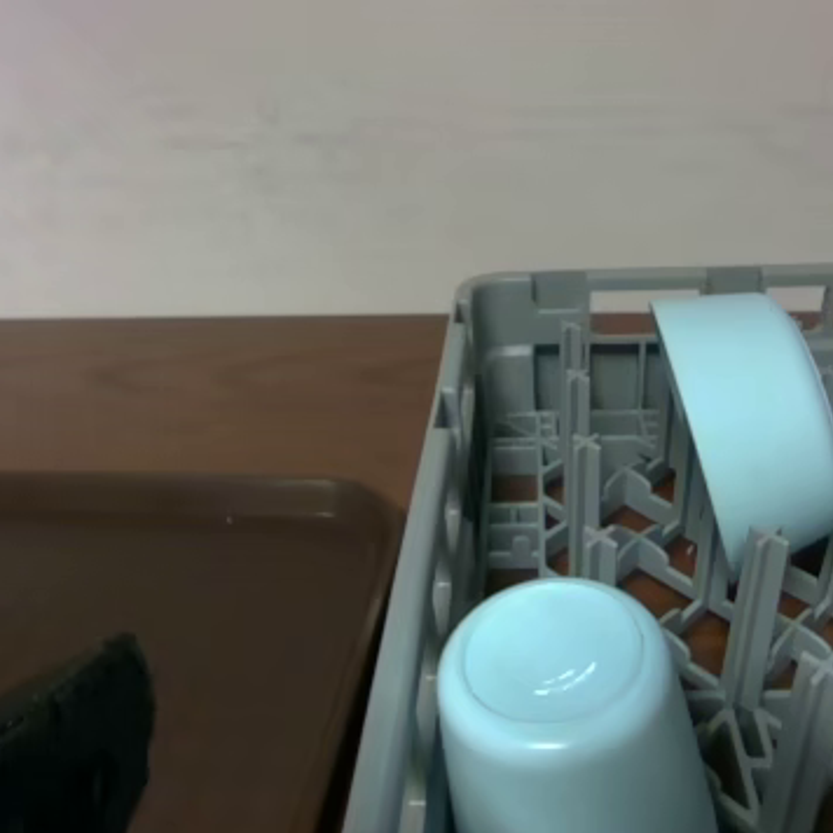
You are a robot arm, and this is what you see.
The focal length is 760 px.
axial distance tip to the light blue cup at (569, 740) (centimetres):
4.5
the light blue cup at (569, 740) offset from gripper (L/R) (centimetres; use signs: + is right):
1.4
